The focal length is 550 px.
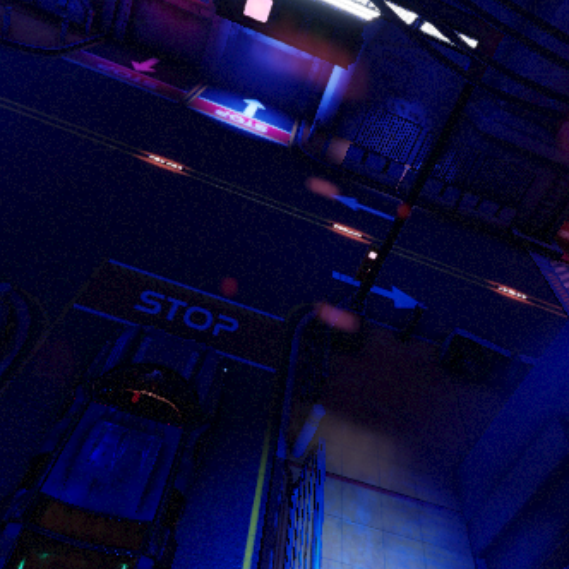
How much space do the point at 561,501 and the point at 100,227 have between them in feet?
36.1

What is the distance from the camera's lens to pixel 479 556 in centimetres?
904

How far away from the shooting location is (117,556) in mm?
6016

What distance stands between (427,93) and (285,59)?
7.34m

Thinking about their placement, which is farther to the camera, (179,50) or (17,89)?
(179,50)

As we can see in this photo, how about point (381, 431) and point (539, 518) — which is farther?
point (381, 431)

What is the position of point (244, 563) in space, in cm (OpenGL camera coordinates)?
(-51, -385, -808)

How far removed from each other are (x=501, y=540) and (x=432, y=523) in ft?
3.69

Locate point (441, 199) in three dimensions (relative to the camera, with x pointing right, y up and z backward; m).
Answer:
(6.72, 3.65, -22.54)

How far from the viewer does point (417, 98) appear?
80.5 ft

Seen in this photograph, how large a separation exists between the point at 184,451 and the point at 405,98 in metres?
21.6

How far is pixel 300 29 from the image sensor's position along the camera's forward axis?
938 centimetres

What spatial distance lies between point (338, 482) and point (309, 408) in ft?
4.23

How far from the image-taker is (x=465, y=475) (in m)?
10.1

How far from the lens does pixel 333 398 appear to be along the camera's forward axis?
36.3 feet

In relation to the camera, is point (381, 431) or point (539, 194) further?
point (539, 194)

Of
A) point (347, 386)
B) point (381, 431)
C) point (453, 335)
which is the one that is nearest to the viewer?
point (381, 431)

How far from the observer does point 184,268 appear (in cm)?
1324

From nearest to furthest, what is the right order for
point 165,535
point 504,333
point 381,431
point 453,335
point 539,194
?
point 165,535 < point 381,431 < point 453,335 < point 504,333 < point 539,194

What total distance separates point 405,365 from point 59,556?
8.57 m

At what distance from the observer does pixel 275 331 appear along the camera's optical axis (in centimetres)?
1246

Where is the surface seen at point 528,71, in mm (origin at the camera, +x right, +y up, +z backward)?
(9845, 8590, -20640)

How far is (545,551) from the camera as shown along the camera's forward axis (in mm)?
7737
